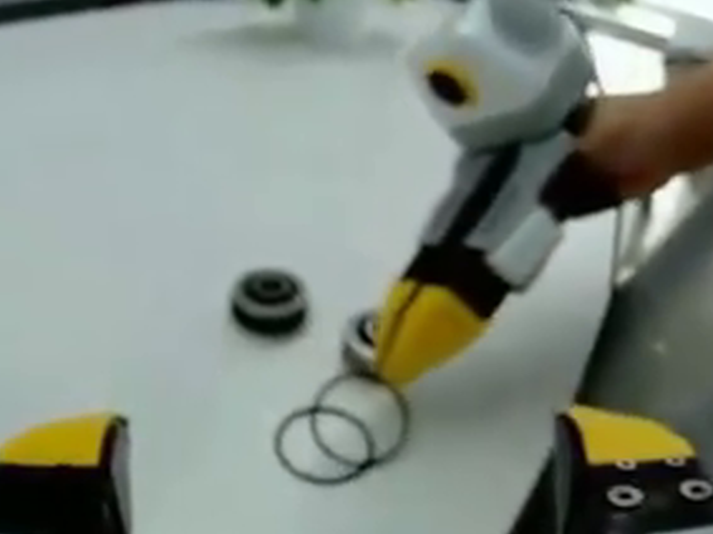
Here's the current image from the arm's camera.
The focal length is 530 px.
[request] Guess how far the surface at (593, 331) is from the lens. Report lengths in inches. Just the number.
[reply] 12.8
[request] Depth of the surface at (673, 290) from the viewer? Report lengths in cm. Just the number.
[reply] 32.7
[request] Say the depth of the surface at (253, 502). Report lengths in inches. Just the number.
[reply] 8.2
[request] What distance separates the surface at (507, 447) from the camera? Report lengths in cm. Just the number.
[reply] 24.6
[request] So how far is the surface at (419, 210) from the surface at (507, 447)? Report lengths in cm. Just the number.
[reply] 23.2
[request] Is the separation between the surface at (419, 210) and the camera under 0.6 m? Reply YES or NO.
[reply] YES
